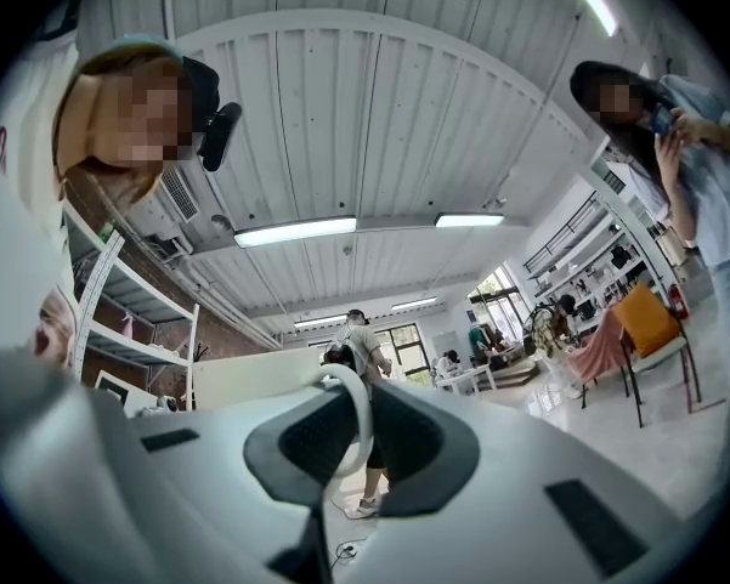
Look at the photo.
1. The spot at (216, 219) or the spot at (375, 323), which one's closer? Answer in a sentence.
Of the spot at (375, 323) and the spot at (216, 219), nearest the camera position is the spot at (216, 219).
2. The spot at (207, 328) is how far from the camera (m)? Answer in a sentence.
The spot at (207, 328) is at a depth of 2.33 m.
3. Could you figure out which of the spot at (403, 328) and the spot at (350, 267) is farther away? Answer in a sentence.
In terms of distance to the camera, between the spot at (403, 328) and the spot at (350, 267) the larger belongs to the spot at (403, 328).
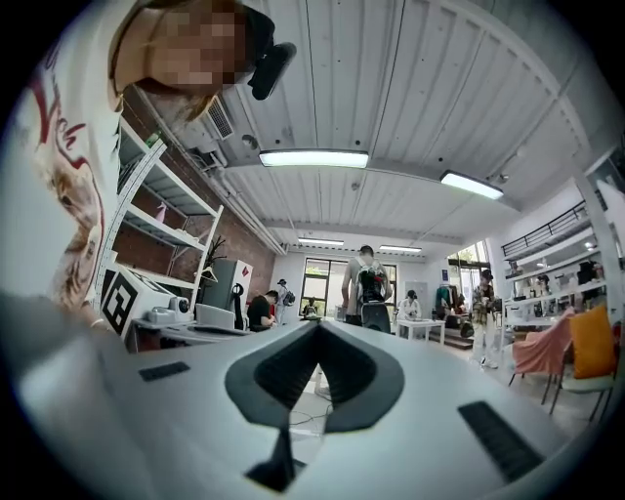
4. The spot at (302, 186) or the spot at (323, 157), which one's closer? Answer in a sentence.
Of the spot at (323, 157) and the spot at (302, 186), nearest the camera position is the spot at (323, 157).
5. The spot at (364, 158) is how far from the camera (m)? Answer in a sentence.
The spot at (364, 158) is at a depth of 1.39 m.
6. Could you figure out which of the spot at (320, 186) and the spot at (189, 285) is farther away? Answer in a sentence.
In terms of distance to the camera, between the spot at (320, 186) and the spot at (189, 285) the larger belongs to the spot at (320, 186).
